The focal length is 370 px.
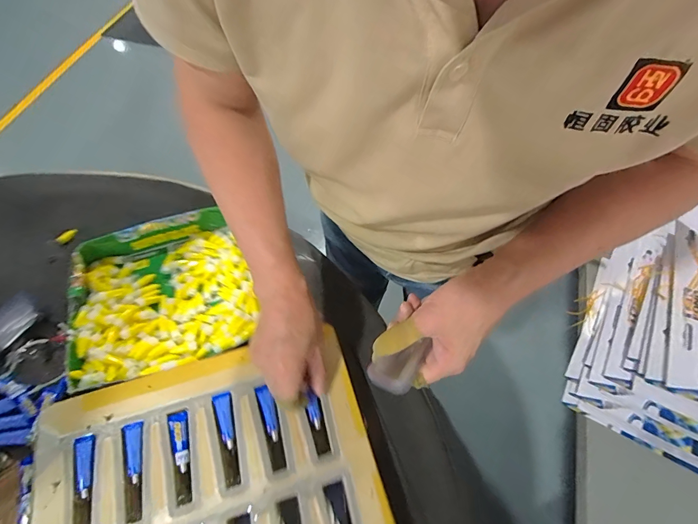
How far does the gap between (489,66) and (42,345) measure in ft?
1.93

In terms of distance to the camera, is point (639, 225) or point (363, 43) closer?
point (363, 43)

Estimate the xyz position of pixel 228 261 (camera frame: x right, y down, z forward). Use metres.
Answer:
(-0.174, 0.000, 0.534)

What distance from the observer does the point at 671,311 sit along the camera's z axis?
360 mm

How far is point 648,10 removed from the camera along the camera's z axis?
0.16 meters

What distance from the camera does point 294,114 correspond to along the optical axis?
285 mm

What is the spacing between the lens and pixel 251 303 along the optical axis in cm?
50.4

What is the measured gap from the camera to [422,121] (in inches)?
9.17

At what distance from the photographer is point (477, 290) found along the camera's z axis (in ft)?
1.02

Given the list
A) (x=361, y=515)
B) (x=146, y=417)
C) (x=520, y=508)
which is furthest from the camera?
(x=520, y=508)

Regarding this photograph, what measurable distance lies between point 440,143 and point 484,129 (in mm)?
29

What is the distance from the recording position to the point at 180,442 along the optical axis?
40.1 cm

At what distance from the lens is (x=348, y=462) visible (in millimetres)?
396

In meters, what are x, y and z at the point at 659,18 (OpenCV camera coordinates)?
(0.136, -0.106, 0.162)

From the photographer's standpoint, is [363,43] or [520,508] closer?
[363,43]

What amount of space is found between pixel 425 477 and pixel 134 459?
1.054ft

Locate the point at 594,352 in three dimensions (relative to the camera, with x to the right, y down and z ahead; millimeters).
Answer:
(287, 106, 434)

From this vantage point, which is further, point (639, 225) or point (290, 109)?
point (639, 225)

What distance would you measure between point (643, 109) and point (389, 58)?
0.14 m

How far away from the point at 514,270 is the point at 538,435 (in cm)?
108.5

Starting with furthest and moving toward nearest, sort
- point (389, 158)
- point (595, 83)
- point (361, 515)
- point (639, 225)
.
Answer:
point (361, 515) → point (639, 225) → point (389, 158) → point (595, 83)

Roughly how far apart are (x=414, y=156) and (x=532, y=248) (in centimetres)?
14.6

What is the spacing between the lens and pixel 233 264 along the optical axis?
534 millimetres
